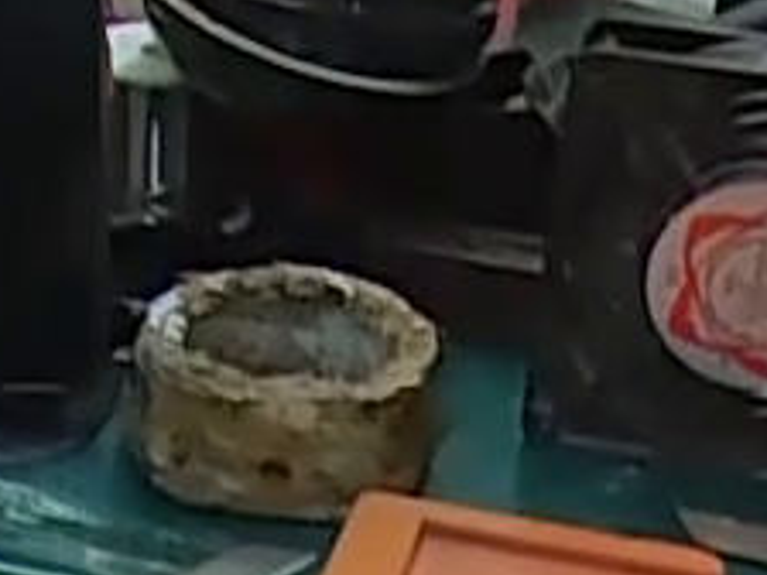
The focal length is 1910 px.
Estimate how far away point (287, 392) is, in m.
0.517
